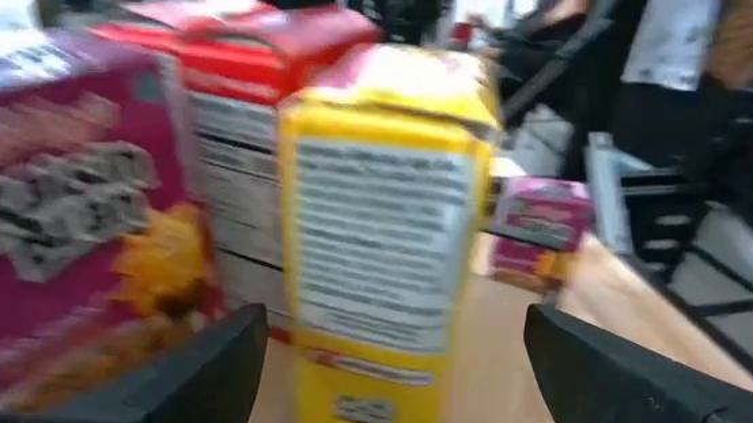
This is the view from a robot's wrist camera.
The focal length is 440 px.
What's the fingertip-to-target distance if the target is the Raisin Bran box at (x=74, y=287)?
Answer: About 95 mm.
